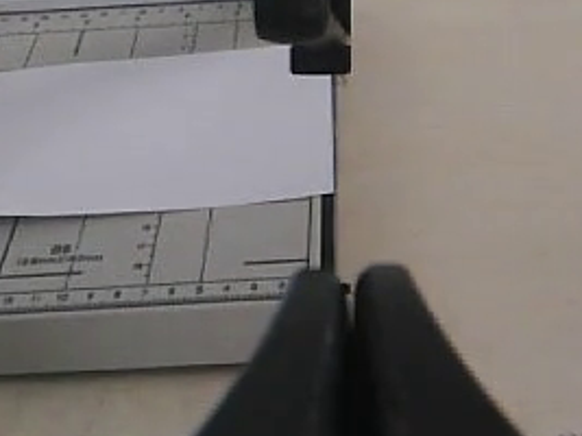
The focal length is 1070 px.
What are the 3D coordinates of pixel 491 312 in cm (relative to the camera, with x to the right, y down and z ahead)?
(7.9, 3.7, 43.1)

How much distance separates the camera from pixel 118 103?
49.2 cm

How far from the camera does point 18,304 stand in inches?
16.24

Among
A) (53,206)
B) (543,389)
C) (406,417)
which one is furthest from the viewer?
(53,206)

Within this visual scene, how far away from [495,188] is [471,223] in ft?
0.080

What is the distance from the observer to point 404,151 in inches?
19.89

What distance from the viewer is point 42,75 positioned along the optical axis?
1.685ft

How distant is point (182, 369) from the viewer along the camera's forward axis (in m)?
0.430

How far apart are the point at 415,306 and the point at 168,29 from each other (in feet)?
1.464

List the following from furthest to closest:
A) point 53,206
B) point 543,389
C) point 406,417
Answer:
1. point 53,206
2. point 543,389
3. point 406,417

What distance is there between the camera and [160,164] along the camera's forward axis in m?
0.459

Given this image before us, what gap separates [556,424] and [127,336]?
158 mm

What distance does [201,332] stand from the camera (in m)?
0.409

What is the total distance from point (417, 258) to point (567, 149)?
0.096 meters

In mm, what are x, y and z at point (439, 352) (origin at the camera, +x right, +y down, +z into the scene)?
(13, 12, 98)

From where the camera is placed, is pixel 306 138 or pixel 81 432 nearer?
pixel 81 432

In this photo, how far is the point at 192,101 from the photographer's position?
48.7 cm

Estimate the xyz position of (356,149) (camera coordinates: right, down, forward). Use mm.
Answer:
(31, -32, 511)

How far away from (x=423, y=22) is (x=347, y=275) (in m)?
0.188

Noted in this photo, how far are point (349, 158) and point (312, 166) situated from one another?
0.203ft

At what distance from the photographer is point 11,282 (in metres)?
0.421

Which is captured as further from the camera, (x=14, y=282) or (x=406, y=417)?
(x=14, y=282)
